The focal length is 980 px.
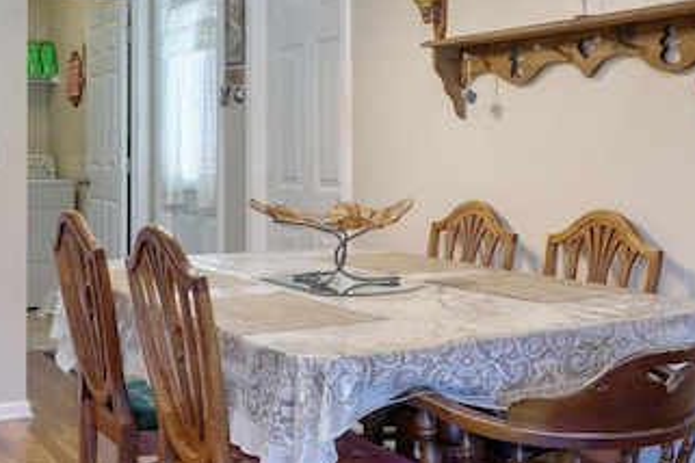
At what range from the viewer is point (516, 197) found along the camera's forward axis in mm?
3062

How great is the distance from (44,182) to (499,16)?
4789 millimetres

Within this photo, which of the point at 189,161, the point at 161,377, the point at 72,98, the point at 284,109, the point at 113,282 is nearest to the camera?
the point at 161,377

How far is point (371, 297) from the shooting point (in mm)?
2271

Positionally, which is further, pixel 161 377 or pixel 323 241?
pixel 323 241

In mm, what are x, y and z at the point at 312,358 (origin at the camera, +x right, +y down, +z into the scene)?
(-58, 212, 1650)

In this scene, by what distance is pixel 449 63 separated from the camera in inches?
128

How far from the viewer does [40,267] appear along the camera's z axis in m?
7.10

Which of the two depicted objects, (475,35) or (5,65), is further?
(5,65)

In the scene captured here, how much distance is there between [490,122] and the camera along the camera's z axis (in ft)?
10.4

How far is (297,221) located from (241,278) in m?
0.30

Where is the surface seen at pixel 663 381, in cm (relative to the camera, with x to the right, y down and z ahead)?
(52, 25, 160)

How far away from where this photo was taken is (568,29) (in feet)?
8.82

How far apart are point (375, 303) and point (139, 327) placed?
512 mm

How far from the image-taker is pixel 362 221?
2360mm

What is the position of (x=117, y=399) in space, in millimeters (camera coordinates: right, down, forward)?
(-547, 401, 2361)

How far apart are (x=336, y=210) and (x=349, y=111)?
5.31 ft

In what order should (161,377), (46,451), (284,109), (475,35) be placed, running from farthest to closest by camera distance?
(284,109)
(46,451)
(475,35)
(161,377)

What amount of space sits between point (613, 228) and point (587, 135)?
0.99ft

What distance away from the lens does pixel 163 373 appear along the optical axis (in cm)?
206

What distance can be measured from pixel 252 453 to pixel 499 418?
45cm

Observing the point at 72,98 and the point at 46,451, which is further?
the point at 72,98

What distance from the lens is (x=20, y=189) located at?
13.5 feet
